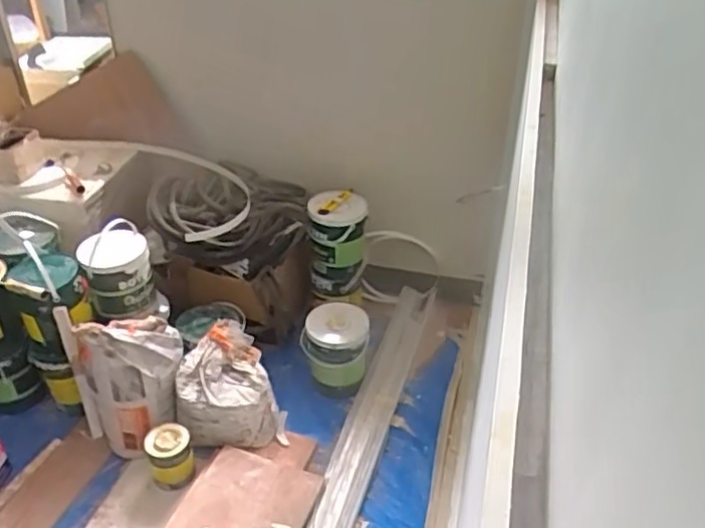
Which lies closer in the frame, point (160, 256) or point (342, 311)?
point (342, 311)

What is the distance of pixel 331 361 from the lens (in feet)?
6.086

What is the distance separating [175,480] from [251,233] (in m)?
0.692

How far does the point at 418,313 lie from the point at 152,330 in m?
0.798

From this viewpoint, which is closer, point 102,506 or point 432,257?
point 102,506

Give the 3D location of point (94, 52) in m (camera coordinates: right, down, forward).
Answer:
(-0.977, -0.802, 2.532)

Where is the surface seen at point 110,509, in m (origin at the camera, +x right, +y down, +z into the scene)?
(-0.586, 0.596, 1.621)

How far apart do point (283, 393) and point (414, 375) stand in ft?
1.285

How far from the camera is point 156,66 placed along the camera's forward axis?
2355 mm

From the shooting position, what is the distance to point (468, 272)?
1990 mm

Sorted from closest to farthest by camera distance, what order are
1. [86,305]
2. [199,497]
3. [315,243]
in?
1. [199,497]
2. [86,305]
3. [315,243]

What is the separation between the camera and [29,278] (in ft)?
5.444

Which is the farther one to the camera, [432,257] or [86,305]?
[432,257]

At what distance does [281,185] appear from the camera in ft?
6.392

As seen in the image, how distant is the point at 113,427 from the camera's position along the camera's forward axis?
1724mm

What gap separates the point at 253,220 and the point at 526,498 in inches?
60.12

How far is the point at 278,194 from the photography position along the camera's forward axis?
1.920 m

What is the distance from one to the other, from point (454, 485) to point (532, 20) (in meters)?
1.159

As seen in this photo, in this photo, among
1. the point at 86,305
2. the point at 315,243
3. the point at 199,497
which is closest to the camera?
the point at 199,497

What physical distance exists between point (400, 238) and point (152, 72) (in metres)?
1.094

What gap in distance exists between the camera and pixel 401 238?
6.526 feet

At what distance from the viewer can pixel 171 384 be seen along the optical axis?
68.74 inches

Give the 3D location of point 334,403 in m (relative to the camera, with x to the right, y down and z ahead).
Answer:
(-0.050, 0.393, 1.885)
